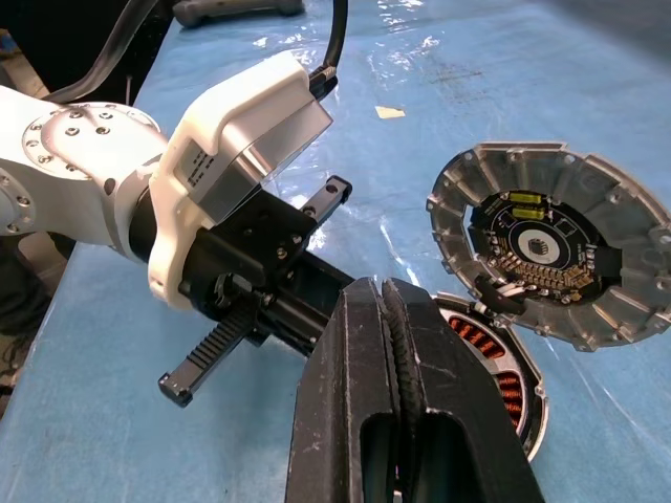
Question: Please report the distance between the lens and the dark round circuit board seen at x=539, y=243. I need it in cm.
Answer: 14.4 centimetres from the camera.

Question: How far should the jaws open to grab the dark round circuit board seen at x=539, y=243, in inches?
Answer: My estimate is 1.9 inches.

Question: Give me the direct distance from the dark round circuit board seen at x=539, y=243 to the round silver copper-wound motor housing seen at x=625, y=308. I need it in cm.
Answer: Just about 3.2 centimetres.

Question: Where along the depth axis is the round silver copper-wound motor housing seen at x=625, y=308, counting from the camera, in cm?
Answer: It's roughly 12.8 centimetres from the lens.

